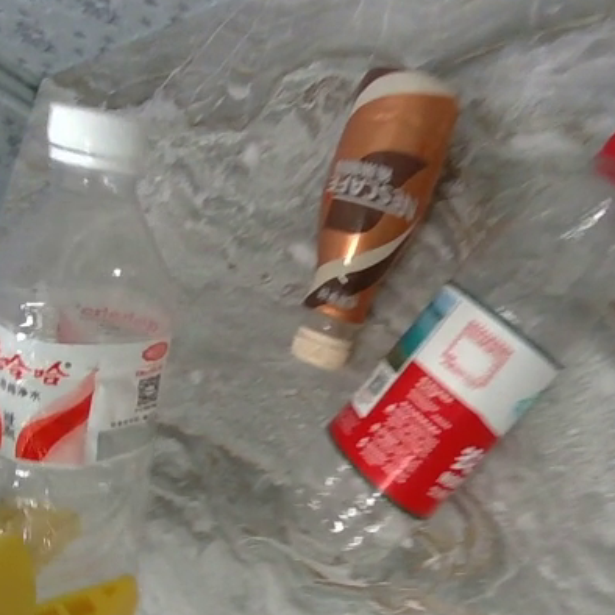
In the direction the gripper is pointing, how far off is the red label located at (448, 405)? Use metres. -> approx. 0.147 m
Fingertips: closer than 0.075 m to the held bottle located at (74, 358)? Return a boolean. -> false
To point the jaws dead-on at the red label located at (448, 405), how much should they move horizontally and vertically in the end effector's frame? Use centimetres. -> right by 5.1 cm and down by 6.6 cm
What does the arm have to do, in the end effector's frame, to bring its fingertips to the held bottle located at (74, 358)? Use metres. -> left by 0.081 m, down by 0.020 m and forward by 0.103 m
